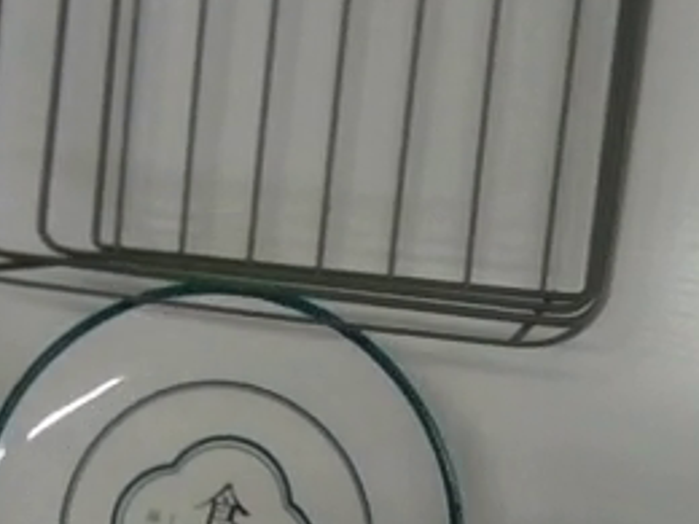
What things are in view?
Wire racks, a round clear glass item, a pale surface.
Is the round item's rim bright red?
No, its rim is dark green.
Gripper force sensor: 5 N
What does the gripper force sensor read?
5 N
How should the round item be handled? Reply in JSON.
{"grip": "by the rim", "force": "gentle", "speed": "slow", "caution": "looks like glass, may be slippery or break"}
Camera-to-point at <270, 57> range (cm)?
45.4 cm.
